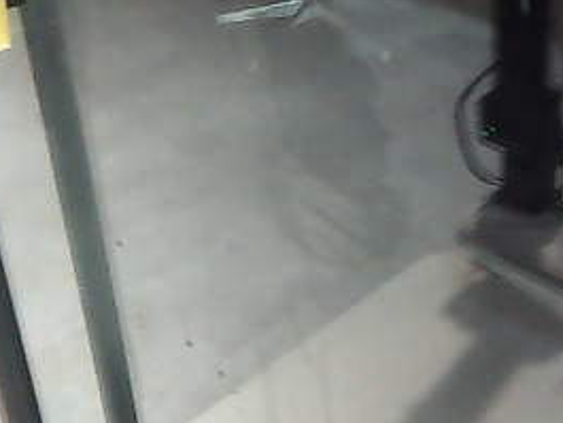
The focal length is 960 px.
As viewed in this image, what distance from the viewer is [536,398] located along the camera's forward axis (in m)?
0.927

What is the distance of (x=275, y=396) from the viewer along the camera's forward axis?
3.070 feet

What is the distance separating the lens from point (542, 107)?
1036 millimetres

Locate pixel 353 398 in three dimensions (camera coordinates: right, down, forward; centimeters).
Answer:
(6.7, 17.5, 93.4)

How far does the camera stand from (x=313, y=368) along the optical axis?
968 mm

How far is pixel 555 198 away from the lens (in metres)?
1.111

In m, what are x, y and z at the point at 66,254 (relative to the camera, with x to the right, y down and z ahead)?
(-0.185, 0.037, 0.824)

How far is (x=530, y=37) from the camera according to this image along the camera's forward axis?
1.006 metres

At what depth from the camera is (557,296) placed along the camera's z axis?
40.88 inches

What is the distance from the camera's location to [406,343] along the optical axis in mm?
992

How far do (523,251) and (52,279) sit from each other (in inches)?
20.25

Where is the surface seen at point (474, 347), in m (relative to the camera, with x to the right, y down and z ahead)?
(0.188, 0.132, 0.983)

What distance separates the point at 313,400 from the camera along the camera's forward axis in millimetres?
932
